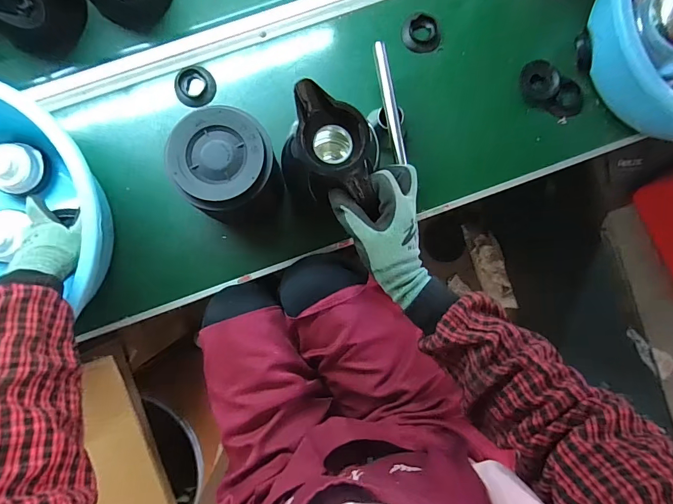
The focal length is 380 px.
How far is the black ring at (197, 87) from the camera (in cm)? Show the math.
Opposite edges: (174, 86), (216, 86)
Physical size ≈ 6.4 cm
Size in pixels = 216 − 174 = 42 px
Depth = focal length × physical size ÷ size in pixels = 380 × 6.4 ÷ 42 = 57.9 cm
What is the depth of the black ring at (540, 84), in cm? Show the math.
Opposite edges: (539, 59), (539, 103)
Physical size ≈ 6.9 cm
Size in pixels = 103 − 59 = 44 px
Depth = focal length × physical size ÷ size in pixels = 380 × 6.9 ÷ 44 = 59.6 cm
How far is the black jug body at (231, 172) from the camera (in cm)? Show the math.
Opposite edges: (226, 106), (226, 224)
Physical size ≈ 15.9 cm
Size in pixels = 224 − 106 = 118 px
Depth = focal length × physical size ÷ size in pixels = 380 × 15.9 ÷ 118 = 51.2 cm
